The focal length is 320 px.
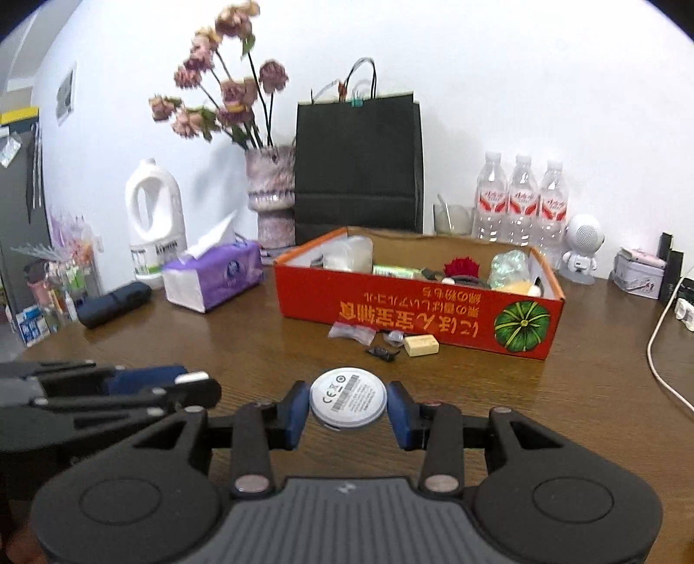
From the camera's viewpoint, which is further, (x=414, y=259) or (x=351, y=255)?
(x=414, y=259)

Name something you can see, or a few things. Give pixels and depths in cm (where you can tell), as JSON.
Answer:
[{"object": "clear packet", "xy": [351, 333]}, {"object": "dark wrapper", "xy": [383, 352], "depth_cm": 31.9}, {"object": "round white disc", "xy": [348, 400], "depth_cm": 13.0}, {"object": "orange cardboard box", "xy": [417, 319], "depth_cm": 33.6}, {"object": "beige block", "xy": [422, 345], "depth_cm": 31.7}]

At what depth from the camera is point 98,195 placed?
116.8cm

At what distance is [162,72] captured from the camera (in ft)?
2.490

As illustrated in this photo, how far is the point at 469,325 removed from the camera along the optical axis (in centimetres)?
31.5

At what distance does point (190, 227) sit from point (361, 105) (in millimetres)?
729

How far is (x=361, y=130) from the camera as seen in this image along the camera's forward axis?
1.777ft

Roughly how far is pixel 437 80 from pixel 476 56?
10.8cm

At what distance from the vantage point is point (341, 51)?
0.563 metres

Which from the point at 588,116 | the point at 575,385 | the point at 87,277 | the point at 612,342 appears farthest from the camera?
the point at 87,277

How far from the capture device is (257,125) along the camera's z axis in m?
0.645

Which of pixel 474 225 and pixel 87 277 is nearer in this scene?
pixel 474 225

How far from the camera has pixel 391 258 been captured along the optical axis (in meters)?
0.552

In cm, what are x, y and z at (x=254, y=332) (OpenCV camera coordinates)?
(-11.2, 2.3, 37.5)

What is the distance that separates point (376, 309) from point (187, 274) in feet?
0.864

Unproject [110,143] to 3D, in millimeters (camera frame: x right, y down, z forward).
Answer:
(-1069, -761, 1002)

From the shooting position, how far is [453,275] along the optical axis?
1.595ft

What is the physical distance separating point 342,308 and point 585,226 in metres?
0.491
